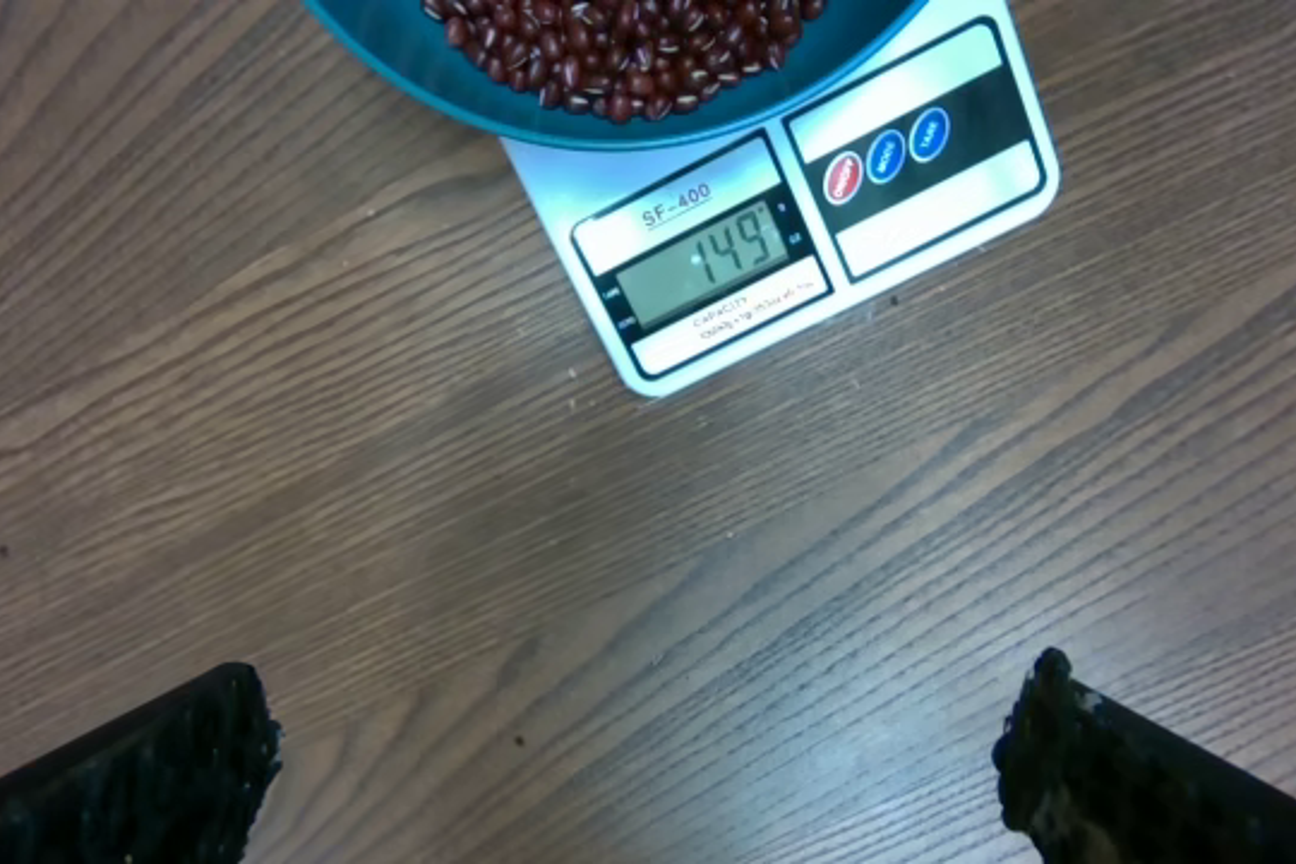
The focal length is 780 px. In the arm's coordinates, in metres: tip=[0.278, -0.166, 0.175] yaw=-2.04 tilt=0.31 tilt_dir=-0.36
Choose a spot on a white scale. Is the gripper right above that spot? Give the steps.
White scale: at (728, 236)
Where the gripper would land: (669, 454)
Gap right in the picture ~ 0.019 m
Gap up in the picture ~ 0.073 m
Picture right, in the arm's axes = (cos(yaw), sin(yaw)) = (cos(-2.04), sin(-2.04)) = (-0.452, -0.892)
Picture up, in the arm's axes = (-sin(yaw), cos(yaw)) = (0.892, -0.452)
Move = gap right * picture right + gap up * picture up = 0.019 * (-0.452, -0.892) + 0.073 * (0.892, -0.452) = (0.057, -0.050) m
Goal = tip + move = (0.278, -0.166) + (0.057, -0.050) = (0.335, -0.216) m
Distance to move = sqrt(0.057**2 + (-0.050)**2) = 0.076 m
Lined up (within 0.02 m)? 0.076 >= 0.02, so no
